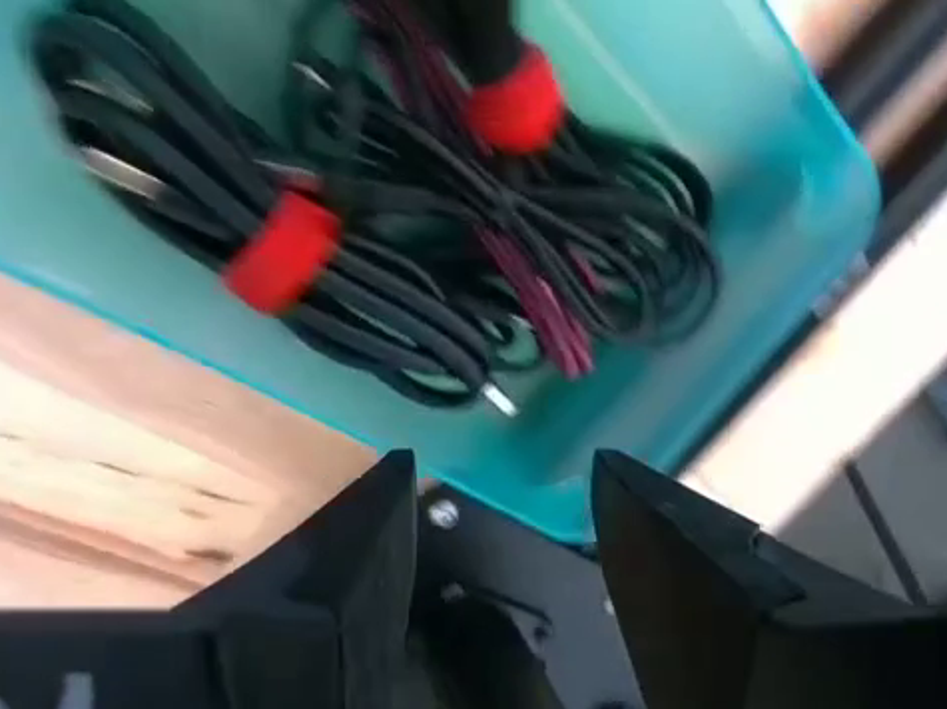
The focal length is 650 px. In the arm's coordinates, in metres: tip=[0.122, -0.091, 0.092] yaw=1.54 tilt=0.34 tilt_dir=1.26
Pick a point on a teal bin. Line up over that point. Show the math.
Teal bin: pixel (684, 72)
Spot straight below the gripper: (423, 343)
Gap right in the picture ≈ 0.102 m
Gap up in the picture ≈ 0.058 m
Picture right, in the arm's axes = (cos(yaw), sin(yaw)) = (cos(1.54), sin(1.54)) = (0.031, 1.000)
Picture up, in the arm's axes = (-sin(yaw), cos(yaw)) = (-1.000, 0.031)
Move = gap right × picture right + gap up × picture up = 0.102 × (0.031, 1.000) + 0.058 × (-1.000, 0.031) = (-0.055, 0.104) m
Goal = tip + move = (0.122, -0.091) + (-0.055, 0.104) = (0.067, 0.013) m
Length of the move = √((-0.055)² + 0.104²) = 0.118 m
Lined up before moving (within 0.02 m)? 0.118 ≥ 0.02, so no
